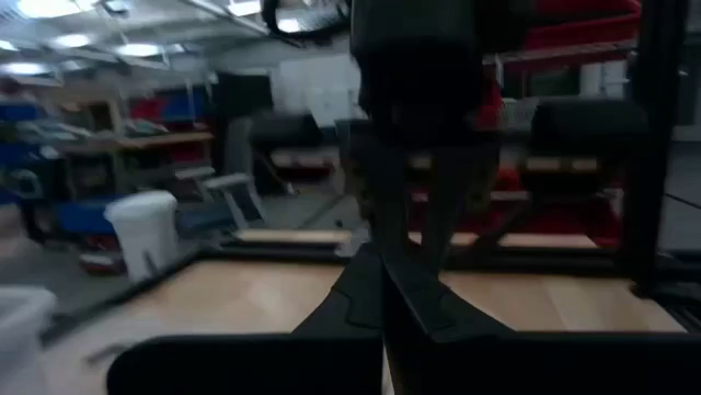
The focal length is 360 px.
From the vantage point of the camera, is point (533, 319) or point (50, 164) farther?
point (50, 164)

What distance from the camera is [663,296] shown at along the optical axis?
437 mm

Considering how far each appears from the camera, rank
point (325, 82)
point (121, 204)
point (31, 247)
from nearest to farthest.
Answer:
1. point (121, 204)
2. point (31, 247)
3. point (325, 82)

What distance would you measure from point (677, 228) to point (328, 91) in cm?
384.2

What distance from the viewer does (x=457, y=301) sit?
0.069m

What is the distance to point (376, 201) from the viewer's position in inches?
6.72

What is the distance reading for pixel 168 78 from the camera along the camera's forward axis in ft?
16.245

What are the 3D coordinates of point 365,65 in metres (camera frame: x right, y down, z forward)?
(0.005, -0.057, 0.148)

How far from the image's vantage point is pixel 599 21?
1498 millimetres

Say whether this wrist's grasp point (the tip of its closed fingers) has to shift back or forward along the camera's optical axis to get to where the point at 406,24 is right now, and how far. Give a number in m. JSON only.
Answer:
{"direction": "forward", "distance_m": 0.023}

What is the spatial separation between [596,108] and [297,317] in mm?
408

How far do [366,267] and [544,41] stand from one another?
1.872 meters

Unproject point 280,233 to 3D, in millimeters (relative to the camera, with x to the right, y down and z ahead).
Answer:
(-158, 72, 784)

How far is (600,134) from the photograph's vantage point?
0.146 m

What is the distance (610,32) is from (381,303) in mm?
1952

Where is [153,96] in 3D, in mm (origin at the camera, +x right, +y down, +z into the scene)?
(-2708, -1421, 4794)

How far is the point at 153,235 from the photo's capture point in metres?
2.179

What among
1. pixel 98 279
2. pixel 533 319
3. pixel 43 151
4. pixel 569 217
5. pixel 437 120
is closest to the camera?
pixel 437 120

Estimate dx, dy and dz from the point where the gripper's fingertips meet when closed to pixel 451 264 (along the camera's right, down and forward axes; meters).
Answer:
(0.146, 0.082, 0.448)

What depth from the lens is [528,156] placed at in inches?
6.60

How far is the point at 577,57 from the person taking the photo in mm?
1586

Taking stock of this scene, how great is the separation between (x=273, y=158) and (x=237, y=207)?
191.1 centimetres

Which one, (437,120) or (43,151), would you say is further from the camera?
(43,151)

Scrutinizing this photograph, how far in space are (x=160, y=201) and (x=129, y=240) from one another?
0.301 metres

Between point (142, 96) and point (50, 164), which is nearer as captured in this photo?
point (50, 164)

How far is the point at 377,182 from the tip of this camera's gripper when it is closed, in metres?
0.066

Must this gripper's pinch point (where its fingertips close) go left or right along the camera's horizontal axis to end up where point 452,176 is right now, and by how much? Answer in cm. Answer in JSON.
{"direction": "right", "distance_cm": 3.4}
